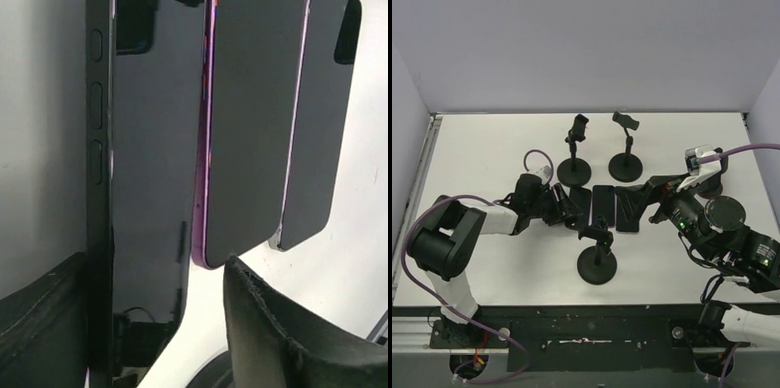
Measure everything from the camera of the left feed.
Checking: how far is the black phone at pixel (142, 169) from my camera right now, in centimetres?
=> 13.3
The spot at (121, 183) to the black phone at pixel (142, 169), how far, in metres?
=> 0.012
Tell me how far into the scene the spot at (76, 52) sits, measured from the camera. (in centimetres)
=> 13.2
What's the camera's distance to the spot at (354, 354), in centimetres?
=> 6.5
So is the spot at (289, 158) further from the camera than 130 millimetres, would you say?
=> Yes.
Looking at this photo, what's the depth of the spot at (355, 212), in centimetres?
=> 37.7
